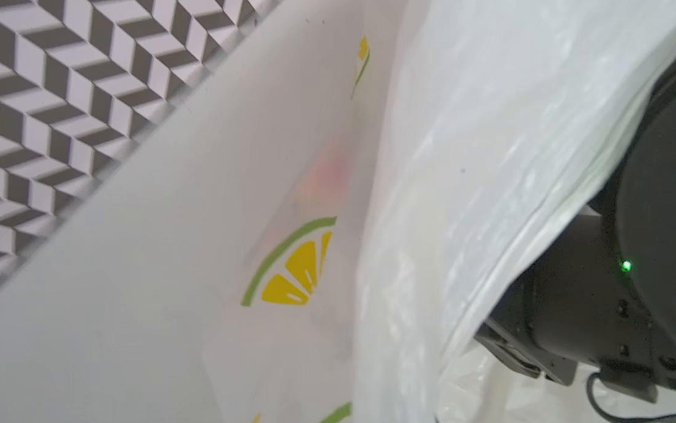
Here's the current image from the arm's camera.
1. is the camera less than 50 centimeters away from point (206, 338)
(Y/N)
Y
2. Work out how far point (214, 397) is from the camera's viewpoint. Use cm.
31.8 centimeters
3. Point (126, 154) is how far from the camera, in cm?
44.3 centimeters
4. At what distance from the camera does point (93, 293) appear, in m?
0.386 meters
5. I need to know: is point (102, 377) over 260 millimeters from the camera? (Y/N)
Y
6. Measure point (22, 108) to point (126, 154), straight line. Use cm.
8.8 centimeters
